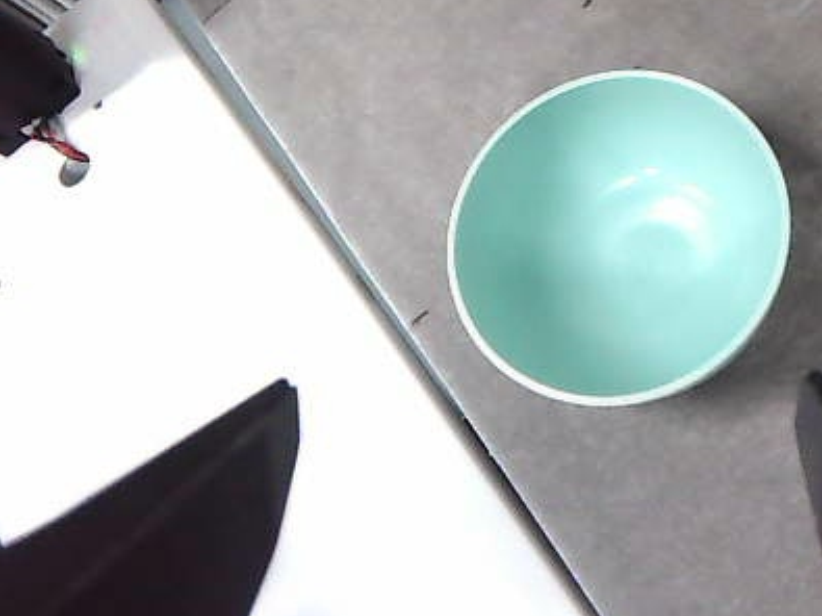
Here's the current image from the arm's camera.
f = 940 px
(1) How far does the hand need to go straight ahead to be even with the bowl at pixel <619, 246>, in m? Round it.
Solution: Roughly 0.23 m
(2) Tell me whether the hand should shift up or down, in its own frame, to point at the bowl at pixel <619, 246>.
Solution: Down
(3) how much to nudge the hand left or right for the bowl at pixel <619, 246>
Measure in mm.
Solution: 28 mm right
